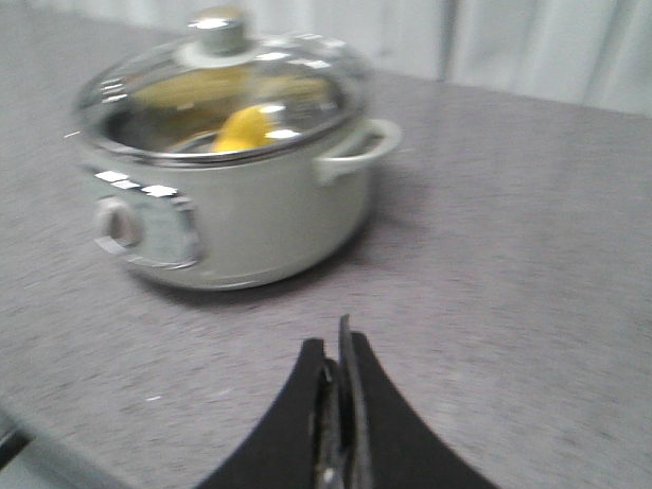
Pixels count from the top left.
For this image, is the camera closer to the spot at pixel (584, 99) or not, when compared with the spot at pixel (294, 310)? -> No.
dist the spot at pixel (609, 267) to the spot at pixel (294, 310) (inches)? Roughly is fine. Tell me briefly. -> The distance is about 11 inches.
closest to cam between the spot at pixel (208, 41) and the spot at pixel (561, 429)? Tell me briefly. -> It looks like the spot at pixel (561, 429) is nearer.
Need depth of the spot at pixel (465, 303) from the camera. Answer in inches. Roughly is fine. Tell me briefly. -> It's roughly 17 inches from the lens.
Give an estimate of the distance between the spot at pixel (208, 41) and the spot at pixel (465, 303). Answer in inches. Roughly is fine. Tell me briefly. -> Looks like 11 inches.
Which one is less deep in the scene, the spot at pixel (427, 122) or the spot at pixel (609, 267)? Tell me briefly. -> That's the spot at pixel (609, 267).
